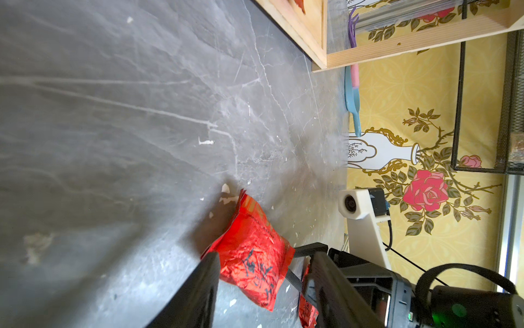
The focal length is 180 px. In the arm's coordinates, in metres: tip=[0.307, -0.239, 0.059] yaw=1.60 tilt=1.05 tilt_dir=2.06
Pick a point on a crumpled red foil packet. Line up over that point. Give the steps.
Crumpled red foil packet: pixel (252, 255)
Spot straight below the gripper: (194, 235)
Gap right in the image ≈ 0.031 m
Gap up in the image ≈ -0.021 m
Image right, in the arm's axes = (cos(yaw), sin(yaw)) = (cos(1.60), sin(1.60)) = (-0.029, 1.000)
Image up, in the arm's axes = (-sin(yaw), cos(yaw)) = (-1.000, -0.029)
Move = gap right · image right + gap up · image up = 0.031 · (-0.029, 1.000) + (-0.021) · (-1.000, -0.029) = (0.020, 0.032) m
Target = tip + move = (0.307, -0.239) + (0.020, 0.032) = (0.327, -0.207) m
Length of the move = √(0.020² + 0.032²) = 0.038 m
Lined up already (within 0.02 m)? 0.038 ≥ 0.02, so no
